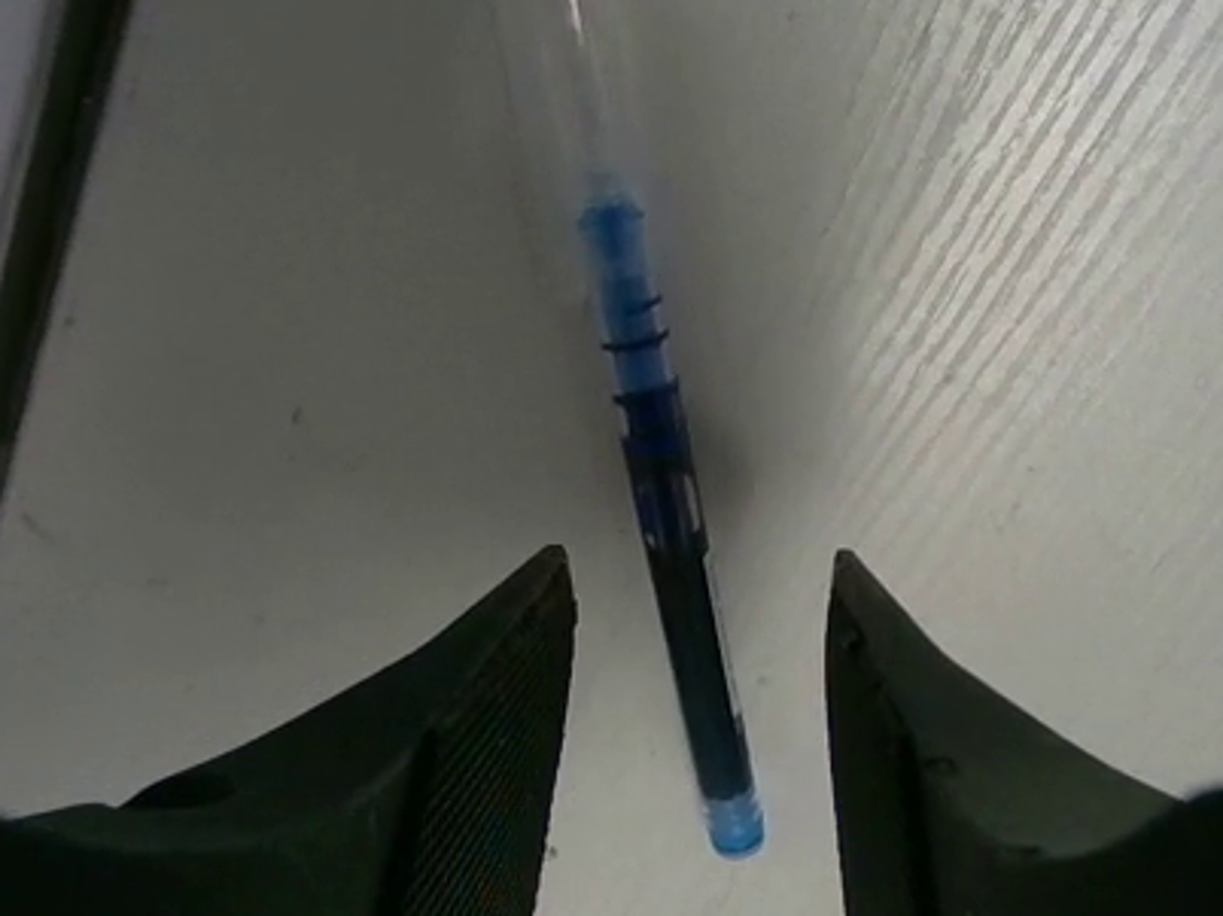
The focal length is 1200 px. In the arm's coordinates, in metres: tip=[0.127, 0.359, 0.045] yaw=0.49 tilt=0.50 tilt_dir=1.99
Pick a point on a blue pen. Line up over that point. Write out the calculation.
Blue pen: pixel (558, 19)
Spot straight below the gripper: (696, 482)
Error right in the picture ≈ -0.017 m
Error up in the picture ≈ 0.064 m
Picture right, in the arm's axes = (cos(yaw), sin(yaw)) = (cos(0.49), sin(0.49)) = (0.882, 0.471)
Picture up, in the arm's axes = (-sin(yaw), cos(yaw)) = (-0.471, 0.882)
Move = error right × picture right + error up × picture up = -0.017 × (0.882, 0.471) + 0.064 × (-0.471, 0.882) = (-0.045, 0.048) m
Target = tip + move = (0.127, 0.359) + (-0.045, 0.048) = (0.082, 0.407) m
Length of the move = √((-0.045)² + 0.048²) = 0.066 m
Lined up before moving (within 0.02 m)? 0.066 ≥ 0.02, so no
